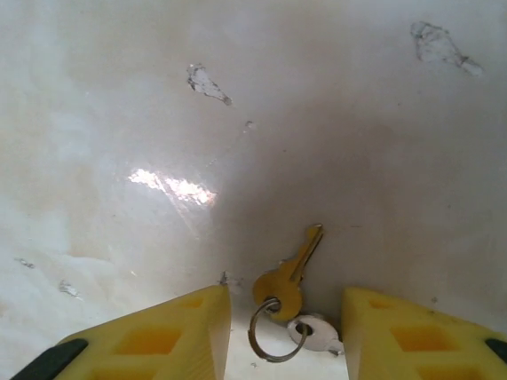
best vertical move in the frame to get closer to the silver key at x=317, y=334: down
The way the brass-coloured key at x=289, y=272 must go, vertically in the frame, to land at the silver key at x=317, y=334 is down.
